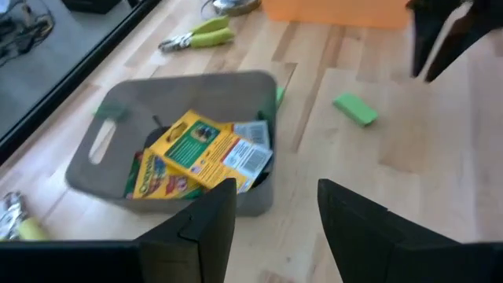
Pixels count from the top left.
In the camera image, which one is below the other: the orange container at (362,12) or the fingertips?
the fingertips
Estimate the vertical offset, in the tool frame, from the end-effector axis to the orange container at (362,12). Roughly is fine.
up: 0.11 m
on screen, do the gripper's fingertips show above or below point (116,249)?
above
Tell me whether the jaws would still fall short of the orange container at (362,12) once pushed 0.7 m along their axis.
no
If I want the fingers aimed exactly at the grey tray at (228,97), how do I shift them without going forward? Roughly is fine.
left: 0.04 m / up: 0.00 m
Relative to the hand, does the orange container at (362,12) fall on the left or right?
right
